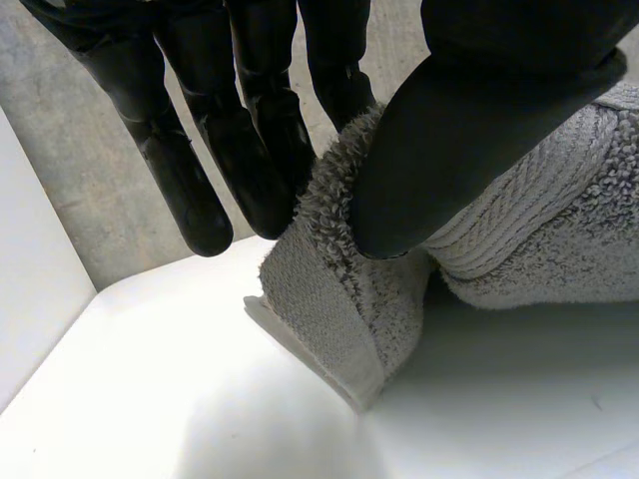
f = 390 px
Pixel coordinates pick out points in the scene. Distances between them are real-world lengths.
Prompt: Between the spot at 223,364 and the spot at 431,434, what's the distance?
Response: 17.6 centimetres.

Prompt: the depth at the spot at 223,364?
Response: 31.4 centimetres.

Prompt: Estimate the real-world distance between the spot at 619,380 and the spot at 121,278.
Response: 64.9 centimetres.

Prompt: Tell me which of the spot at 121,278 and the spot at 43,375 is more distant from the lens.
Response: The spot at 121,278.

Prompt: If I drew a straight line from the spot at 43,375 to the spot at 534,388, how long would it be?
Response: 43.8 centimetres.

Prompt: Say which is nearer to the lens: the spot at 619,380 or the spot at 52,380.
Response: The spot at 619,380.

